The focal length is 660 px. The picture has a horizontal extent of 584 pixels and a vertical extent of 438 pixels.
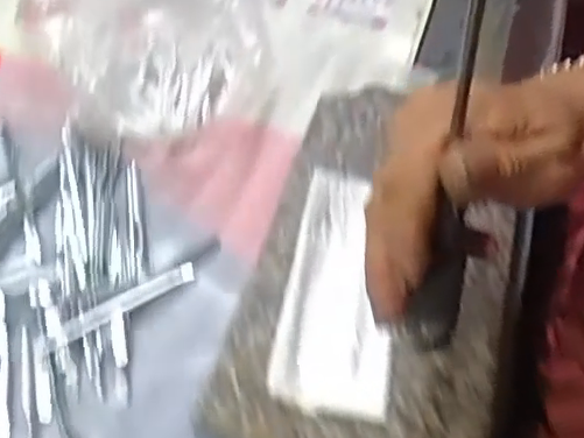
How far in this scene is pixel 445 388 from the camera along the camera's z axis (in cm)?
35.0

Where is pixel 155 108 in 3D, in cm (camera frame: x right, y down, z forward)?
(-9.6, -7.8, 45.3)

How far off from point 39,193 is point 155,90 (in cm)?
10.9

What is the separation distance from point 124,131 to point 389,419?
0.808ft

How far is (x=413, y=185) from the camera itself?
24.0 cm

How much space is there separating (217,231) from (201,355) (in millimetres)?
80

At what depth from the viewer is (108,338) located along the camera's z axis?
1.228 ft

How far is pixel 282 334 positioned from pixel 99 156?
0.584 ft

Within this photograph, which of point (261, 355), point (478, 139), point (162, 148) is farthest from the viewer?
point (162, 148)

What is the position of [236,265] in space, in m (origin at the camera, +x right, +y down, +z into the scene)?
(-0.035, 0.028, 0.409)

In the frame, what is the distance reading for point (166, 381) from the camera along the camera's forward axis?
369mm

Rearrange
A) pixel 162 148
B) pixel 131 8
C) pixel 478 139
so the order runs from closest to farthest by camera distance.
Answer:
pixel 478 139, pixel 162 148, pixel 131 8

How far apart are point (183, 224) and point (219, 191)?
1.29 inches

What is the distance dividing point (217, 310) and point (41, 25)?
0.940 ft

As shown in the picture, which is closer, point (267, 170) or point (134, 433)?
point (134, 433)

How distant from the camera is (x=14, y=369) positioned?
36.4 cm

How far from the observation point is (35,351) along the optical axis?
368 millimetres

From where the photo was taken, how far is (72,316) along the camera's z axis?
37.5 cm

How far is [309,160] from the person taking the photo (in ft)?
1.34

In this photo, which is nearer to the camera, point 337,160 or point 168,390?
point 168,390

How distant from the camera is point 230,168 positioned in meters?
0.43

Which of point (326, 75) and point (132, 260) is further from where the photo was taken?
point (326, 75)

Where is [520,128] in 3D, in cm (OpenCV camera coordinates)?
(8.3, -3.4, 25.2)
